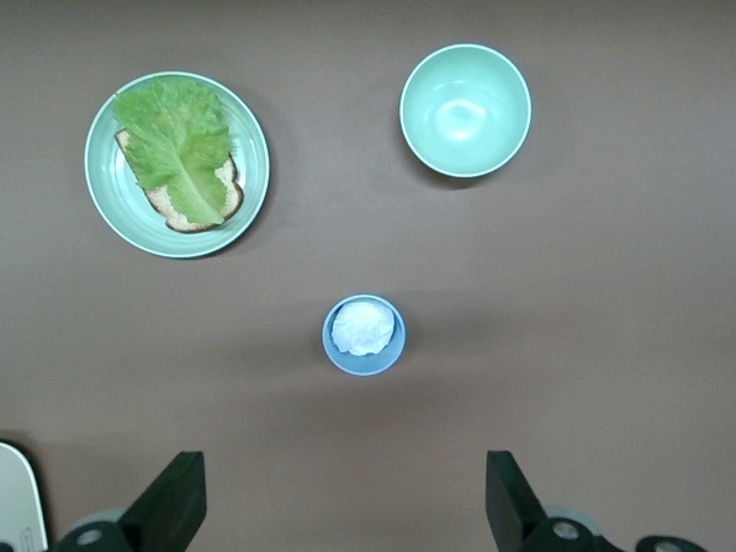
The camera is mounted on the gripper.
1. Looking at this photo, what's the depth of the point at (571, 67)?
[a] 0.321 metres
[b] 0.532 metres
[b] 0.532 metres
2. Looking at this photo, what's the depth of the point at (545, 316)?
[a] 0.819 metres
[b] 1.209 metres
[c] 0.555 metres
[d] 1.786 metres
[c] 0.555 metres
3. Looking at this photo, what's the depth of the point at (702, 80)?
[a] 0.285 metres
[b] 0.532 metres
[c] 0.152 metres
[b] 0.532 metres
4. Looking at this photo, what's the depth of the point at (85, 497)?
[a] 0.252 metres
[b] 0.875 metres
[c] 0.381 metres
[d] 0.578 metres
[d] 0.578 metres
